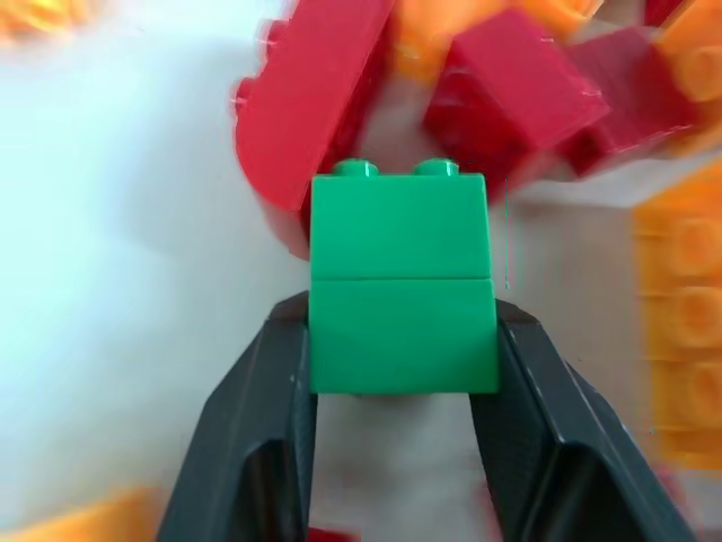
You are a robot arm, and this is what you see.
(1) How far back from the lens is the spot at column 403, row 510? (in meters)
Solution: 0.087 m
(2) distance the spot at column 301, row 410 and the spot at column 660, row 280
(in meters)
Solution: 0.095 m
(3) How far does the spot at column 399, row 465 sit from the spot at column 716, row 84? (in meters)
Solution: 0.112 m
(4) How much farther away does the spot at column 653, row 375 sit than the spot at column 301, row 410? (in meters)
Solution: 0.042 m
(5) What's the depth to the spot at column 660, row 280? (in meters)
Solution: 0.109 m
(6) How far is the spot at column 716, row 84 from me, looking through this camera? (in meters)
Solution: 0.102 m
